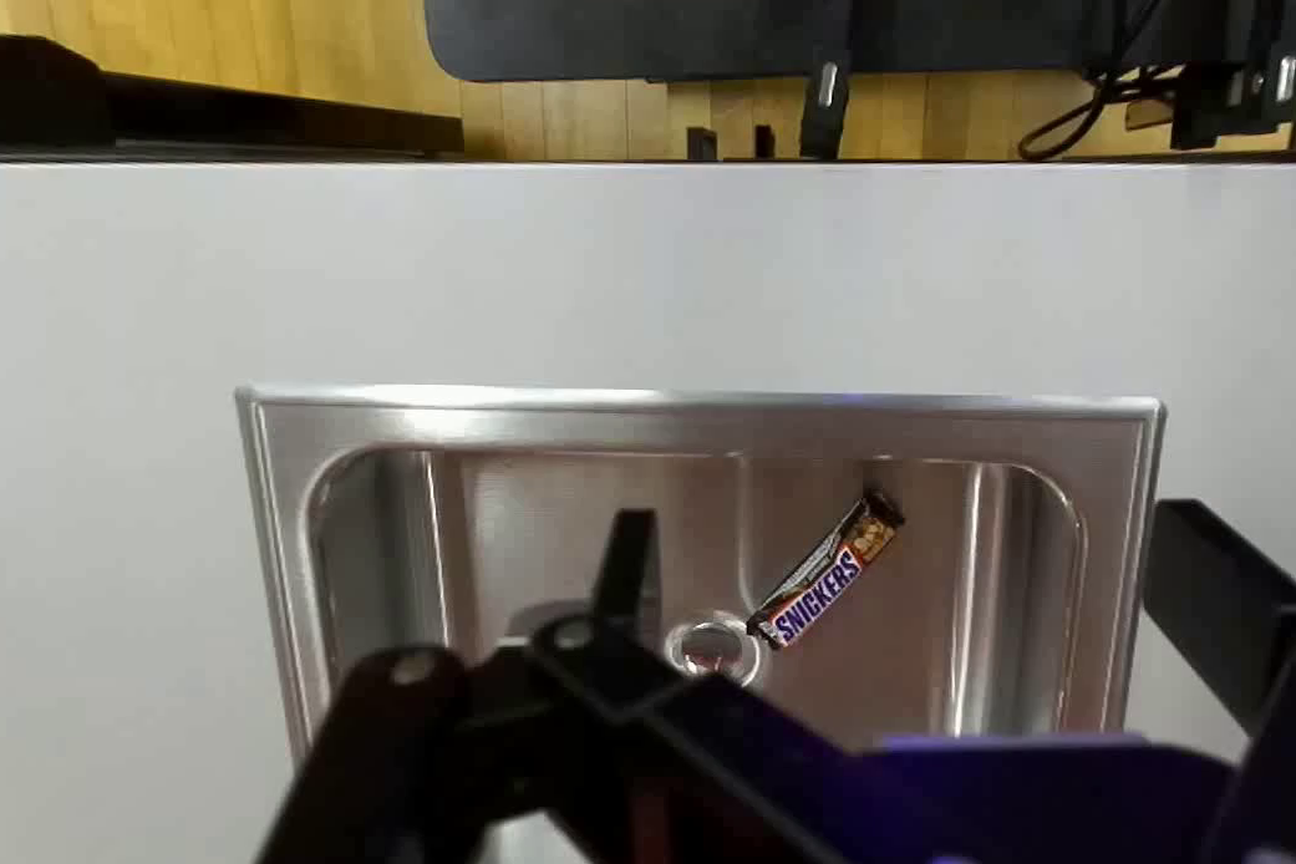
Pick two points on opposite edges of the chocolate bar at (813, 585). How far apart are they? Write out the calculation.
Actual size ~ 12.4 cm
Opposite edges: (763, 639), (891, 503)
Size in the image = sqrt((891 - 763)**2 + (639 - 503)**2) = 187 px
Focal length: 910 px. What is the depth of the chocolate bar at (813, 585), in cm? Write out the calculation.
Distance from the camera = focal length * actual size / size in the image = 910 * 12.4 / 187 = 60.3 cm
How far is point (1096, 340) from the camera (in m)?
0.447
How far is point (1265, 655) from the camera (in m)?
0.123
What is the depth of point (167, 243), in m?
0.466
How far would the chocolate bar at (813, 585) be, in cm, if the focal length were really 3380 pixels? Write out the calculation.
Distance from the camera = focal length * actual size / size in the image = 3380 * 12.4 / 187 = 224.1 cm
